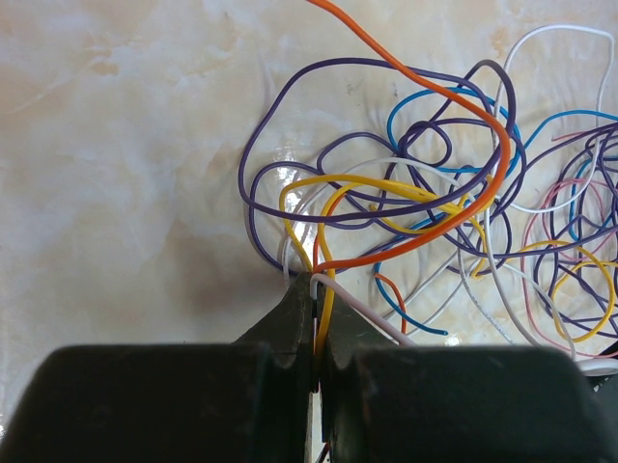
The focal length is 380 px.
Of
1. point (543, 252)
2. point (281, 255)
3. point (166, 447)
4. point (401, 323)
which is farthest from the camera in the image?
point (543, 252)

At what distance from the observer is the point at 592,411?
31mm

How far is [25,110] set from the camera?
0.362 feet

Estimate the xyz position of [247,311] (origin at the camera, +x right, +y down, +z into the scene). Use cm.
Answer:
(-2.5, 3.0, 14.5)

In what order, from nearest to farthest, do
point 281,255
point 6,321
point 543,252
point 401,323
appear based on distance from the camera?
point 6,321 < point 281,255 < point 401,323 < point 543,252

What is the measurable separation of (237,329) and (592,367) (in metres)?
0.247

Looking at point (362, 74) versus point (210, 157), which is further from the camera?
point (362, 74)

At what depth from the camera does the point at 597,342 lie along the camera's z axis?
0.253m

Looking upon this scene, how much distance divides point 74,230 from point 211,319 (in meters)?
0.054

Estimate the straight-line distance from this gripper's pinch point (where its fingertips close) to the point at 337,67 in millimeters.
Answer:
87

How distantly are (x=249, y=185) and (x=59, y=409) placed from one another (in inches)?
4.53

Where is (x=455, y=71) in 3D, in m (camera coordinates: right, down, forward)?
(0.068, -0.078, 0.181)

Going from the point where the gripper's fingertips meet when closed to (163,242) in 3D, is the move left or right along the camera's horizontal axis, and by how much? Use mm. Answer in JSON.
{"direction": "left", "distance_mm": 53}

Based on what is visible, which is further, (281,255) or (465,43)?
(465,43)

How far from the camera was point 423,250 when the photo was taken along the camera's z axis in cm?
18.0

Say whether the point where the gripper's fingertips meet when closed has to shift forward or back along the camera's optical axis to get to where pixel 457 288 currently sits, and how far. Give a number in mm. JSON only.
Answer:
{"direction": "forward", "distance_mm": 43}

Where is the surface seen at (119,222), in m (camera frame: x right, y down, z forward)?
(-0.064, -0.003, 0.123)

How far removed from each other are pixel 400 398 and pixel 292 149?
0.126 meters

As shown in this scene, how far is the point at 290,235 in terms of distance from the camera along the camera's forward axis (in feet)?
0.490

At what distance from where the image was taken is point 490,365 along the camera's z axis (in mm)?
33

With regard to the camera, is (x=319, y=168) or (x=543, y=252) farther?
(x=543, y=252)

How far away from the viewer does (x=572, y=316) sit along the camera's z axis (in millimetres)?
238

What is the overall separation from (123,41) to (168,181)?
4.6 centimetres

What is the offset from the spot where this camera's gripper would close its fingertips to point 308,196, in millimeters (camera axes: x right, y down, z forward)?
(-3, -34, 3)

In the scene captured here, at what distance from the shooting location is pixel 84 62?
0.116 m

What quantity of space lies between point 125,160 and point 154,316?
0.054 m

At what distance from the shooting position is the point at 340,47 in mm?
154
